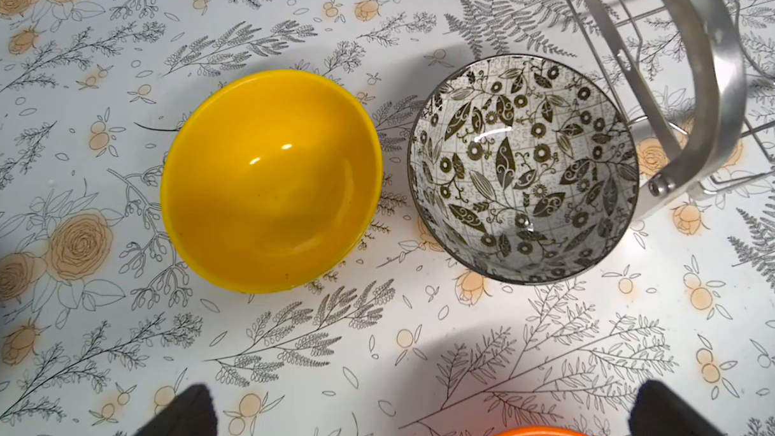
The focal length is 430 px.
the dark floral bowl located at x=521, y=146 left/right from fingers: 65mm to the right
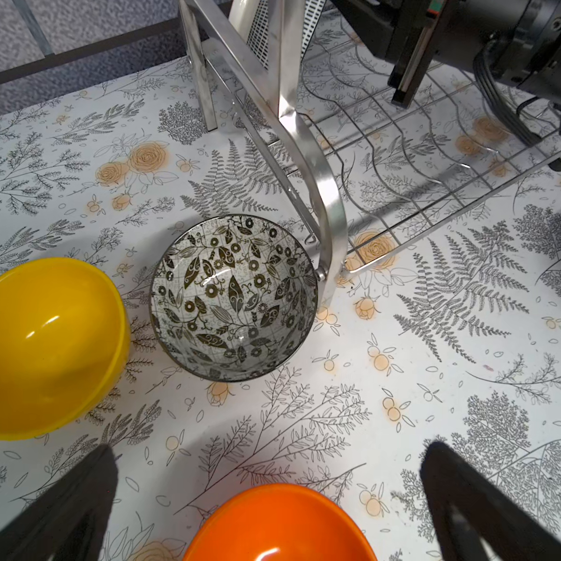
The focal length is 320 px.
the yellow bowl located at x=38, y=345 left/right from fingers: 175mm to the left
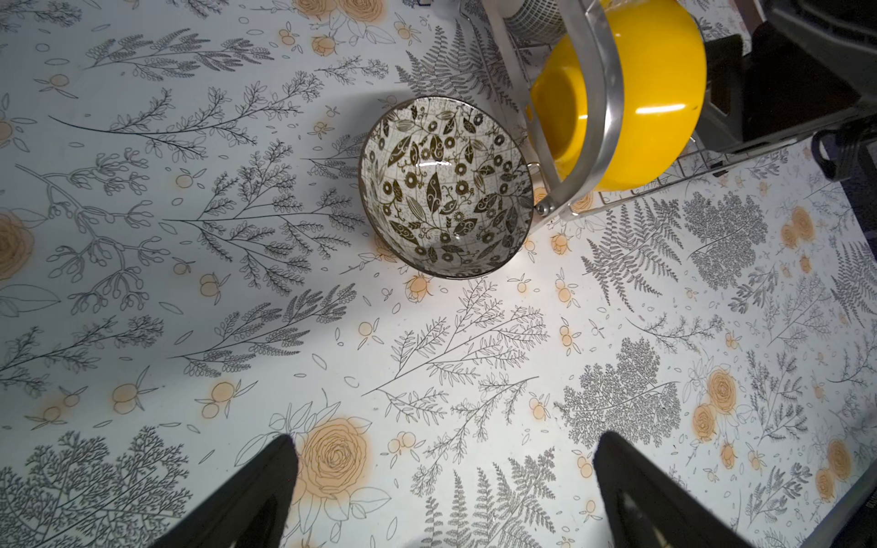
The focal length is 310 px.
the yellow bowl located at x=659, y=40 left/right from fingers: 114mm to the right
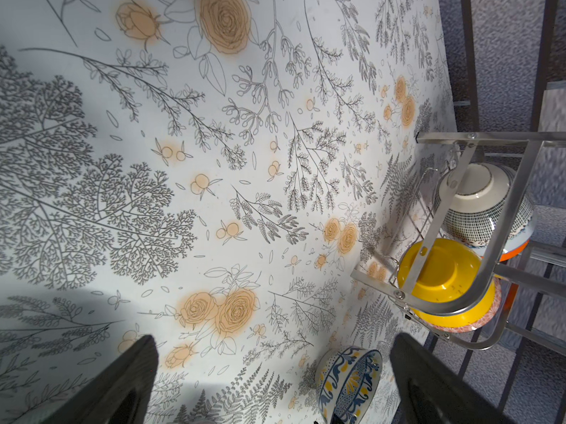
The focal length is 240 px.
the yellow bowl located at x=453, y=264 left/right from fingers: 217mm to the right
